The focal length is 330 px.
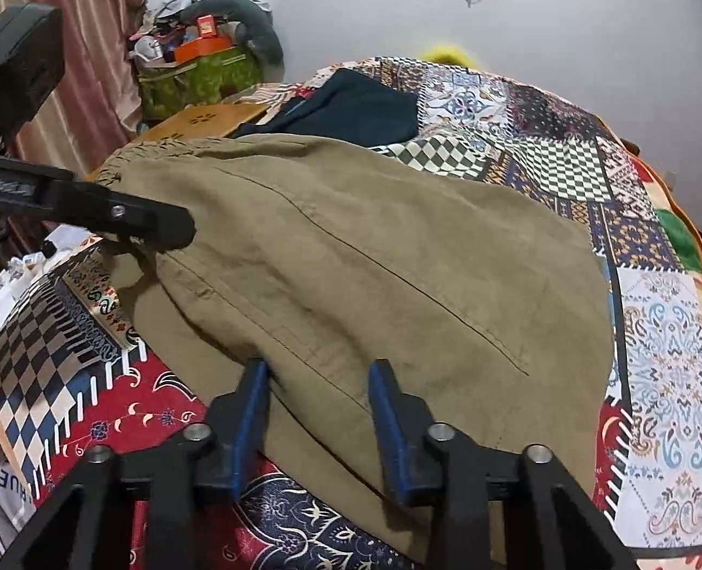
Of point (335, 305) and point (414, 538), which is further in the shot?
point (335, 305)

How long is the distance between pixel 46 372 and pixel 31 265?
78.2 cm

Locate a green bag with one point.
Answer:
(196, 77)

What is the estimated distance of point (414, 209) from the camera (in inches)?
7.35

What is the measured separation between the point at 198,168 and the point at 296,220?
0.239 ft

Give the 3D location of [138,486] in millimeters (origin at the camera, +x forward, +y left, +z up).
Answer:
(57, 49, -48)

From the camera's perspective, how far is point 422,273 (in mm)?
150

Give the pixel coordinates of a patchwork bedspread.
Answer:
[671,363]

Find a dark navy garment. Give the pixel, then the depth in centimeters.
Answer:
(352, 109), 52.5 centimeters

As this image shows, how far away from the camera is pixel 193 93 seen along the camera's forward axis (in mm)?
1298

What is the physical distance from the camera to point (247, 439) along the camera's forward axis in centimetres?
7.6

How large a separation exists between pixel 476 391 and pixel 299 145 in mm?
189

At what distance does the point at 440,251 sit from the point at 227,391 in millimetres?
120

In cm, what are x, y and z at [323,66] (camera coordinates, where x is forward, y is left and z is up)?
(146.2, 11.2, 113.0)

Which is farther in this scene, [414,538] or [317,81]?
[317,81]

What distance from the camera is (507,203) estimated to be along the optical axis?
281 mm

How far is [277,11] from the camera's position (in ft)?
4.18

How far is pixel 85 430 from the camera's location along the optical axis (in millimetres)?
92

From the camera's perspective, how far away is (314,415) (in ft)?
0.35

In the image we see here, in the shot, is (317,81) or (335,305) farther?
(317,81)
